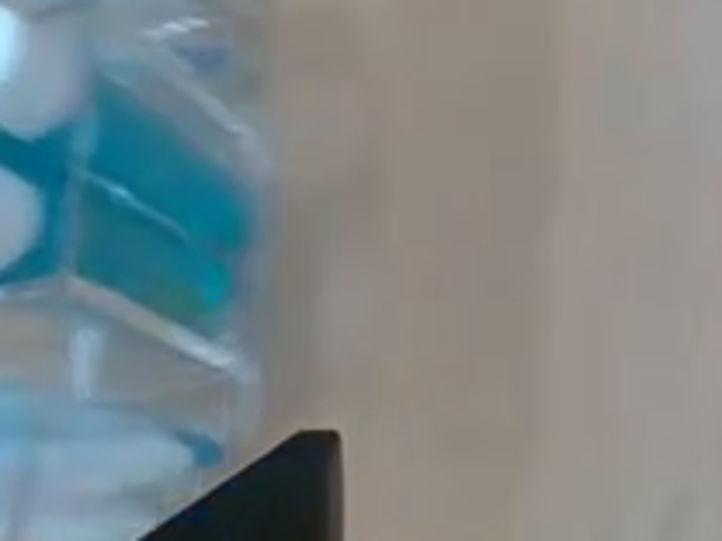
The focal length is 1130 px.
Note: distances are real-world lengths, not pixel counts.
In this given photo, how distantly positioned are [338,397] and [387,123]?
0.076 meters

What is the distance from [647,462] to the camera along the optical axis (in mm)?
246

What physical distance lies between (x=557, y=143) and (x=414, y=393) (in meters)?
0.072

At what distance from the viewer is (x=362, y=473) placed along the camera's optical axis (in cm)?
27.6

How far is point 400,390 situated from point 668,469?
6.9 centimetres

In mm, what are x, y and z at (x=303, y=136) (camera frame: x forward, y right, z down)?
(318, -16, -38)

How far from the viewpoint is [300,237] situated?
308 millimetres

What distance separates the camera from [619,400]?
25.3 centimetres

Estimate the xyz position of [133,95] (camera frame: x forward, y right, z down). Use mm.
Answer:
(265, -52, -41)

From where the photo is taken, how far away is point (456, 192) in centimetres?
29.0

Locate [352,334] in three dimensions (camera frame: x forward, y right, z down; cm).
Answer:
(29.0, -0.2, 1.6)

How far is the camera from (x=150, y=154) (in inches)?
10.46

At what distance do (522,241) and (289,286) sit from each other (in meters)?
0.065

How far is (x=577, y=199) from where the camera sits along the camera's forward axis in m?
0.274

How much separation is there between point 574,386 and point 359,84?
10.9 cm

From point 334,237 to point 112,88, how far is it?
0.073 m

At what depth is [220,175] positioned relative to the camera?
0.954ft

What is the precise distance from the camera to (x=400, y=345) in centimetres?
28.3
